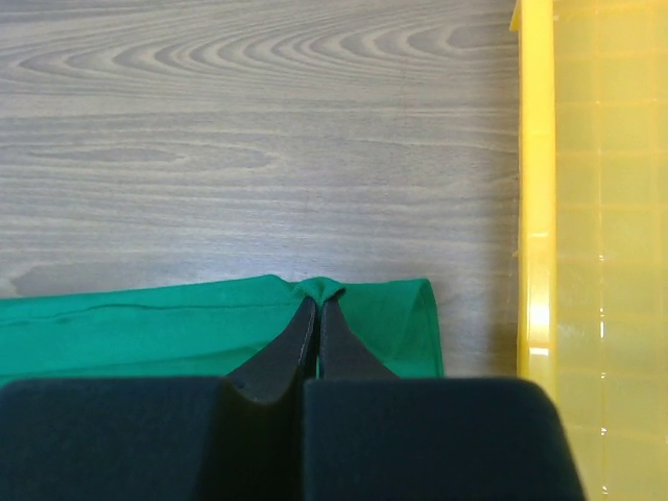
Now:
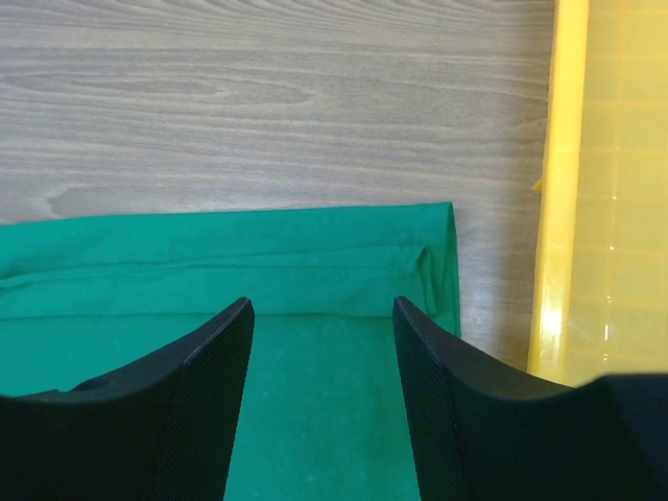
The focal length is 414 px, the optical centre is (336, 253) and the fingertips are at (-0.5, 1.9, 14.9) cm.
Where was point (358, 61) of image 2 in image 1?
[320, 118]
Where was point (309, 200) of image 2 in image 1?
[279, 273]
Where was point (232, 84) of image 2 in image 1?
[191, 149]
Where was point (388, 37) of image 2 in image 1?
[350, 91]
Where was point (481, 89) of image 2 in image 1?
[452, 143]
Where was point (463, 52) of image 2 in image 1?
[430, 104]
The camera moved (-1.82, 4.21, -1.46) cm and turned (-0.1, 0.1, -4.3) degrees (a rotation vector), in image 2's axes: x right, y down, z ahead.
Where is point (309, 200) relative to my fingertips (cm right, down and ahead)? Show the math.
In image 1: (279, 273)
Lens distortion: small
Without the rotation = (279, 273) rotated by (0.1, -0.1, 4.3) degrees = (277, 268)
Parallax in y = 268 - 200 = 68 px
Pixels from centre = 268 - 253 = 15 px
Depth = (focal length × move down - pixels from centre × move ahead) / parallax = (414 × 4.21 - 15 × (-1.46)) / 68 = (1742.94 - (-21.9)) / 68 = 1764.84 / 68 = 26.0 cm
Right of the camera = (x - centre x) × depth / focal length = (309 - 336) × 26.0 / 414 = -1.7 cm
Down from the camera = (y - centre y) × depth / focal length = (200 - 253) × 26.0 / 414 = -3.3 cm
Offset = (right, down, depth) - fingertips = (-1.7, -3.3, 26.0) - (-0.5, 1.9, 14.9) = (-1.2, -5.2, 11.1) cm
Between the fingers? no
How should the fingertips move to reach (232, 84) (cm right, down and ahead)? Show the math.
In image 1: (191, 149)
Lens distortion: small
Without the rotation = (191, 149) rotated by (0.1, -0.1, 4.3) degrees = (198, 138)
Parallax in y = 138 - 84 = 54 px
Pixels from centre = 138 - 253 = -115 px
Depth = (focal length × move down - pixels from centre × move ahead) / parallax = (414 × 4.21 - (-115) × (-1.46)) / 54 = (1742.94 - 167.9) / 54 = 1575.04 / 54 = 29.2 cm
Right of the camera ≈ -7.4 cm
Down from the camera ≈ -12.0 cm
Offset = (right, down, depth) - fingertips = (-7.4, -12.0, 29.2) - (-0.5, 1.9, 14.9) = (-6.9, -13.9, 14.3) cm
Between the fingers? no
